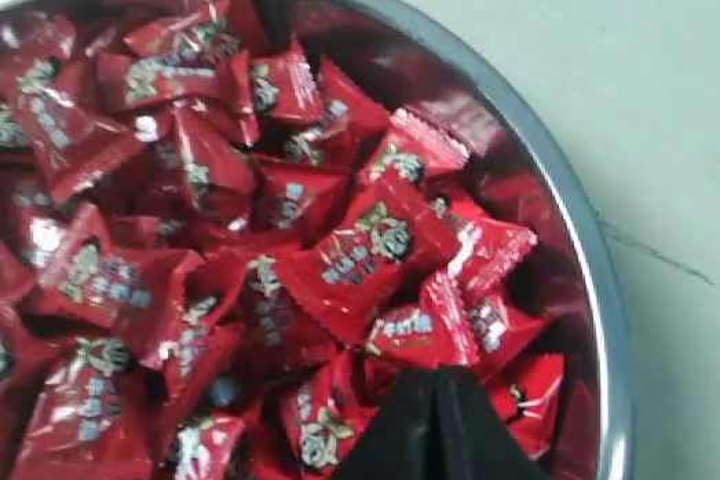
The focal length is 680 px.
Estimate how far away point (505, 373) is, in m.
0.18
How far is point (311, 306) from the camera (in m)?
0.18
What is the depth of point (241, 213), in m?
0.19
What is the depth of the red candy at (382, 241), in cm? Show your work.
Real size ~ 4.2 cm
Edge pixels: (308, 311), (424, 203)
Apparent size = sqrt((424 - 308)**2 + (311 - 203)**2) = 158 px
Depth = focal length * real size / apparent size = 680 * 4.2 / 158 = 18.1 cm
